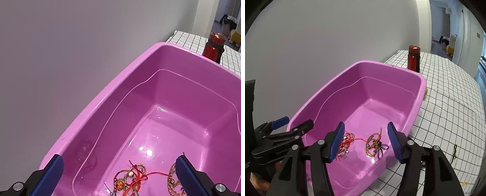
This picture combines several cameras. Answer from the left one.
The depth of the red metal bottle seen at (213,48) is 443 mm.
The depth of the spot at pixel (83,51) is 284 mm.
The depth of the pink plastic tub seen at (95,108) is 177 mm.
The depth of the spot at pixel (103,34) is 313 mm.
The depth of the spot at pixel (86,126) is 169 mm.
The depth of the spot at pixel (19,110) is 200 mm.
